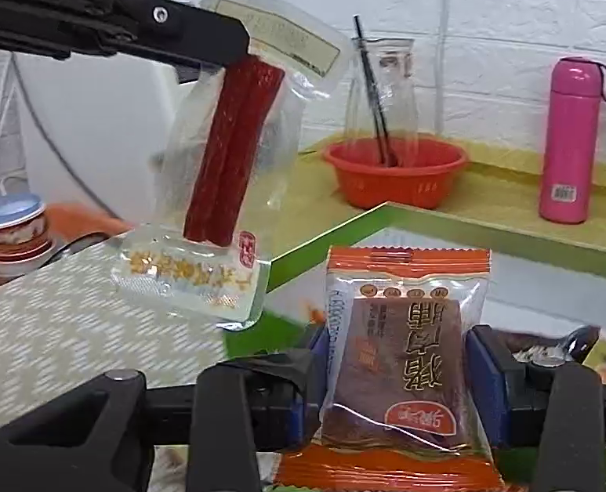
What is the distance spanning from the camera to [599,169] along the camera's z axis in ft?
2.205

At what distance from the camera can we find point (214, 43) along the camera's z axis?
0.192 m

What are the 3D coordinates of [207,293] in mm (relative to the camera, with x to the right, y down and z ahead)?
(-36, 18, 220)

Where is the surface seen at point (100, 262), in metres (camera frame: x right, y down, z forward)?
(-0.211, 0.019, 0.584)

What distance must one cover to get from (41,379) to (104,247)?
241mm

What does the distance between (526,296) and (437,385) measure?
1.145 feet

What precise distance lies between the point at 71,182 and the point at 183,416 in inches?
37.05

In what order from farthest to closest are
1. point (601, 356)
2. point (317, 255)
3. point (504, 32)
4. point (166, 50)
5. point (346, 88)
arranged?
point (346, 88) > point (504, 32) > point (317, 255) > point (601, 356) > point (166, 50)

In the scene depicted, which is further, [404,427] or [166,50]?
[166,50]

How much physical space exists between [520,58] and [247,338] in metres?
0.547

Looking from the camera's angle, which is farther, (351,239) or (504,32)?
(504,32)

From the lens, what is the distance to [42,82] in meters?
0.912

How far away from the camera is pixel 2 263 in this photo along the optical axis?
0.798 meters

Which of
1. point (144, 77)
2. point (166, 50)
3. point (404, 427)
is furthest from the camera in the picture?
point (144, 77)

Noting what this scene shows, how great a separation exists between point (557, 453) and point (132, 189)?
844mm

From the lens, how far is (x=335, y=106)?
0.884 metres

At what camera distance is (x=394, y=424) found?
136 millimetres

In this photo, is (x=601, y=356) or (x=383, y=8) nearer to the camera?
(x=601, y=356)

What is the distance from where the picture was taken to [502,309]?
467 millimetres

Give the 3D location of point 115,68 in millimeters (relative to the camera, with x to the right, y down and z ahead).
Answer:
(-277, -247, 788)

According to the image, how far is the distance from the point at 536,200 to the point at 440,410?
641 millimetres

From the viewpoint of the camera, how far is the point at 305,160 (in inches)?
35.55

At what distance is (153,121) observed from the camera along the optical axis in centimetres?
77.6
